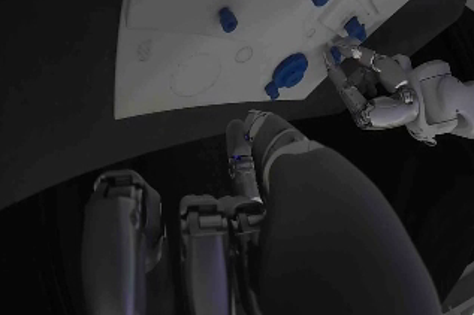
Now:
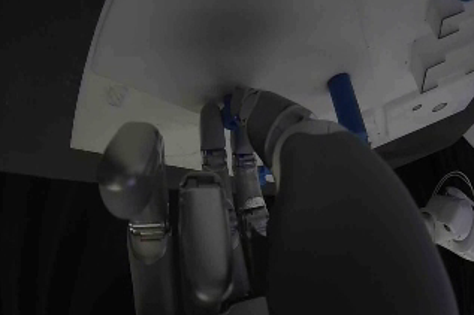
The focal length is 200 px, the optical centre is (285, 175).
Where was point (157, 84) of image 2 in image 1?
[172, 20]
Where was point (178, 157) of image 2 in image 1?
[200, 94]
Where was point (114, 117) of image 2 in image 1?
[144, 71]
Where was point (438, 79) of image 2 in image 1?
out of view
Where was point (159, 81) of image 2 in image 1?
[173, 17]
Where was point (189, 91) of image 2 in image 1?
[195, 17]
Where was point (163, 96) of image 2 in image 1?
[178, 28]
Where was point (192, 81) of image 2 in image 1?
[195, 8]
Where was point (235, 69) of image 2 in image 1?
out of view
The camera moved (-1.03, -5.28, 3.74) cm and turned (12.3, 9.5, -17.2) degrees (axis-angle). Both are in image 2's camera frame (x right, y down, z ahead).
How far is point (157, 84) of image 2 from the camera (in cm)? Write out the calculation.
Same point in image 1: (172, 20)
Lens distortion: too large to triangulate
Depth by eye: about 8.7 cm
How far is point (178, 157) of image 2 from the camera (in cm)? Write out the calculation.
Same point in image 1: (200, 94)
Lens distortion: too large to triangulate
Depth by eye: about 19.7 cm
